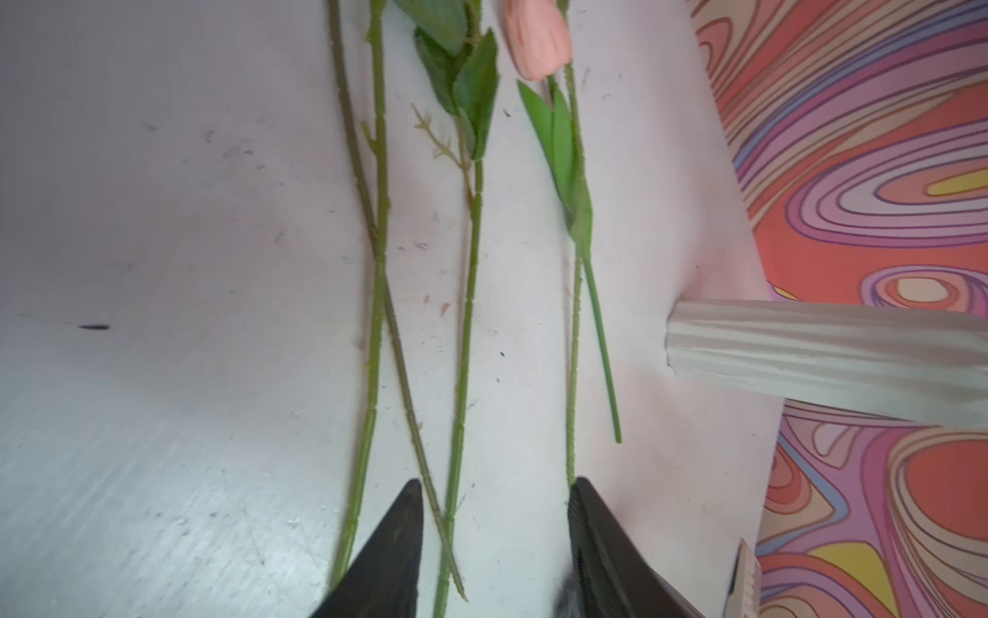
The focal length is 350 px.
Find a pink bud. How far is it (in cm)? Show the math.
Position in the image: (540, 46)
Edge pixels: (508, 43), (568, 31)
Apparent size = √((568 − 508)² + (43 − 31)²) = 61 px
Real size ≈ 3.5 cm
Distance from the camera = focal length × real size / apparent size = 350 × 3.5 / 61 = 20.1 cm
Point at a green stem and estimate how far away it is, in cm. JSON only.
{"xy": [392, 314], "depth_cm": 17.4}
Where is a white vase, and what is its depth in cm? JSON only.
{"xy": [890, 361], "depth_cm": 24.7}
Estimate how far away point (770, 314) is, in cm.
31.0
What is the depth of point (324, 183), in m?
0.152
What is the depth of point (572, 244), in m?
0.263
